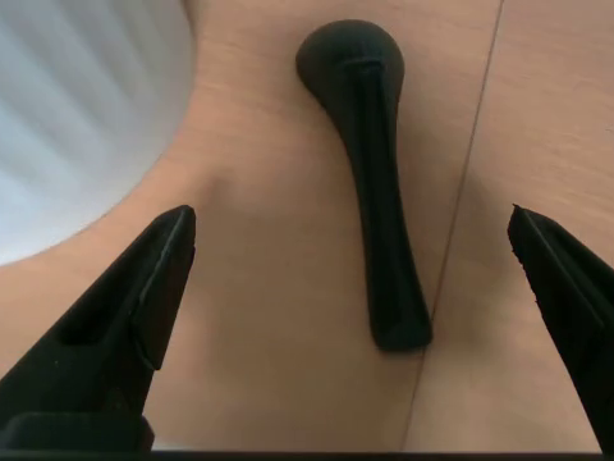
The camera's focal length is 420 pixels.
- Tell me how far into the scene point (x=559, y=185) sits, measured from the camera. A rough figure will do. Say it as you would aloud.
- Sixteen centimetres
- Report the depth value at point (x=599, y=49). A rough figure will do. Say it as you would aloud.
- Nineteen centimetres
- Tell me how far it is between point (x=500, y=50) and point (x=567, y=33). A rough figure will do. Say it as you would aloud.
- Three centimetres
- how far is it point (x=559, y=185) to point (x=399, y=71)
A rough figure will do. Say it as you would aloud.
- Eight centimetres
- How far away does point (x=500, y=50) sit from the point where this was shot? A rough figure will do. Say it as you would aloud.
- Nineteen centimetres
